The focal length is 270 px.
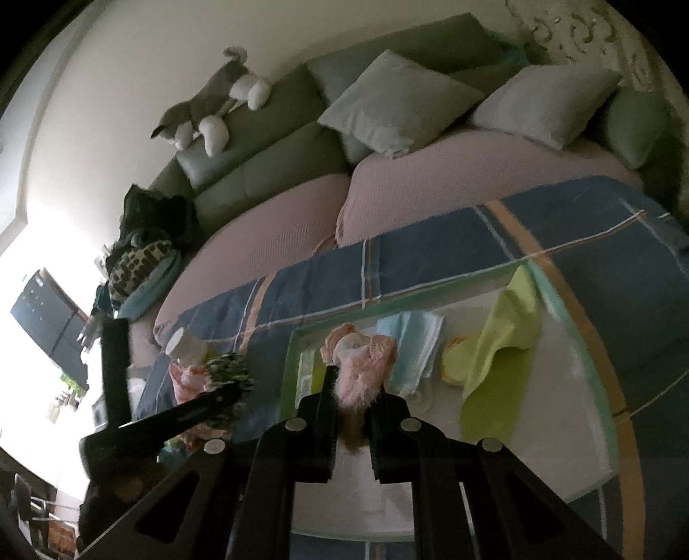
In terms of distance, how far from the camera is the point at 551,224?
0.275m

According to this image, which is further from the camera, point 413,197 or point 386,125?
point 386,125

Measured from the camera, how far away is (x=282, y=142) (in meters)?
0.886

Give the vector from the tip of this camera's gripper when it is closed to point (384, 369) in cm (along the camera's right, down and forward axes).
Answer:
(1.3, -0.9, -2.3)

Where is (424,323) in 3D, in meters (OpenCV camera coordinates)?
(0.075, 0.019, 0.255)

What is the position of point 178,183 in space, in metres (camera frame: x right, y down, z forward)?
(-0.906, -0.641, 1.081)

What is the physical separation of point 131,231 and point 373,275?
4.182 ft

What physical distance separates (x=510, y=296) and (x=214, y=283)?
2.209ft

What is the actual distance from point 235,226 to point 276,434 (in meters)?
0.969

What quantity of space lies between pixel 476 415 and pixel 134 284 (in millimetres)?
1245

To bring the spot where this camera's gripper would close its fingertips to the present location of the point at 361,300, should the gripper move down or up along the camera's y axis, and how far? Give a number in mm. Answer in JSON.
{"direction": "up", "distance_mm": 41}

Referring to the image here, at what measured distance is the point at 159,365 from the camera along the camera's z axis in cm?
48.3

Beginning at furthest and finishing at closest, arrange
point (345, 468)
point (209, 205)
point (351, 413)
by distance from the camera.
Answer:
1. point (209, 205)
2. point (345, 468)
3. point (351, 413)

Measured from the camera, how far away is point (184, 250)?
3.461 ft

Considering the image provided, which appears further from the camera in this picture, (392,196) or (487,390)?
(392,196)

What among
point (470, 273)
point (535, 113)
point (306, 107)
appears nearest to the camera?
point (470, 273)

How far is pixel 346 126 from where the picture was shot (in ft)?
2.371

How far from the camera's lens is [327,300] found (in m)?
0.377

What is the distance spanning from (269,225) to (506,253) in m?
0.631

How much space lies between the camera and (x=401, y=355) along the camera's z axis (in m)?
0.239

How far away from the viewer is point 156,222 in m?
0.999

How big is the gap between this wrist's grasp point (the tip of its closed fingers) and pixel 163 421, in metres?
0.132

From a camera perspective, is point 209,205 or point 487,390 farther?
point 209,205

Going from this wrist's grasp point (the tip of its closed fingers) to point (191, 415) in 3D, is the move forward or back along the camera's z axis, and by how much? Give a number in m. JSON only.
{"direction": "forward", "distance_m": 0.024}

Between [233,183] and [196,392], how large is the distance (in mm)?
951

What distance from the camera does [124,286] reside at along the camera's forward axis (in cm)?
84.4

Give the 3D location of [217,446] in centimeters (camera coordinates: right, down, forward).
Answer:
(-4.1, 4.4, 6.6)
